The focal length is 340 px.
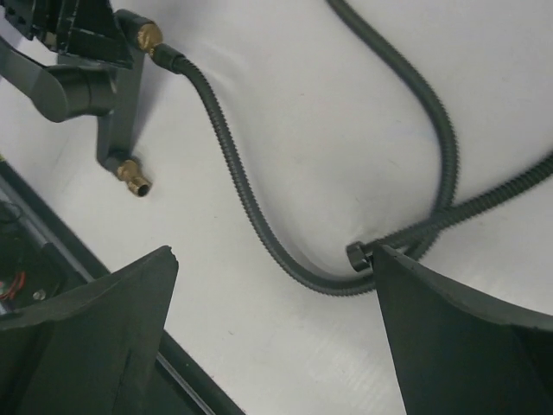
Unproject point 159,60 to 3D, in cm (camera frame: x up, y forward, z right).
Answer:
(14.0, 31.1, -11.0)

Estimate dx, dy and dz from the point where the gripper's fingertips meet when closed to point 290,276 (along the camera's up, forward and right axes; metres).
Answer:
(-0.038, 0.146, 0.013)

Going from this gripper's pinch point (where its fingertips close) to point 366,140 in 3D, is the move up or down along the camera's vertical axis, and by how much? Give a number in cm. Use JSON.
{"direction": "up", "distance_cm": 8.1}

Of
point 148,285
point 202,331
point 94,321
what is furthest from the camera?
point 202,331

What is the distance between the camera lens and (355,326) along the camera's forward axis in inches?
11.20

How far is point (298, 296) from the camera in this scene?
1.008 ft

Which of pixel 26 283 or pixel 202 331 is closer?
pixel 202 331

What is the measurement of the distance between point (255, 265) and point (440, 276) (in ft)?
0.781

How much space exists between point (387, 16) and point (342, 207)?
0.589 ft

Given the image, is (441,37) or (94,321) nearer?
(94,321)

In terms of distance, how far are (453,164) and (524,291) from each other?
105mm

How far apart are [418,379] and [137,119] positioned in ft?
1.339

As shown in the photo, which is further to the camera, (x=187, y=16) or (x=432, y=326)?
(x=187, y=16)

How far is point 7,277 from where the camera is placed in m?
0.428

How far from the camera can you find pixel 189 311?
0.350 metres

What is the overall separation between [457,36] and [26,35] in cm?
35.0

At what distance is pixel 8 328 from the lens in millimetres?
64

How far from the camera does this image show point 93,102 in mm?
328

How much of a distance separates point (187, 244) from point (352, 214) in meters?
0.176

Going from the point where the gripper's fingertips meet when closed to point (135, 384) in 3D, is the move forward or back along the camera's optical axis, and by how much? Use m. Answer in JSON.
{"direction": "back", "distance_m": 0.043}

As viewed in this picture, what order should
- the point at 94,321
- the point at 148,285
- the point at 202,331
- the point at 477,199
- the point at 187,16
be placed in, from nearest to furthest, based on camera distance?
the point at 94,321 → the point at 148,285 → the point at 477,199 → the point at 202,331 → the point at 187,16

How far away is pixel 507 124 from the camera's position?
259 millimetres

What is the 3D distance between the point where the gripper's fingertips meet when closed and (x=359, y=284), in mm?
150

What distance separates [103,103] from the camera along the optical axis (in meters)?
0.337

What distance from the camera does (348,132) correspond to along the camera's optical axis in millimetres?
306

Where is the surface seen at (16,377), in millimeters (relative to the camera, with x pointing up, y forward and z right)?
(-29, 59, -46)

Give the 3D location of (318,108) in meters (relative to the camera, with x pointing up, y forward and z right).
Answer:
(0.099, 0.320, 0.039)
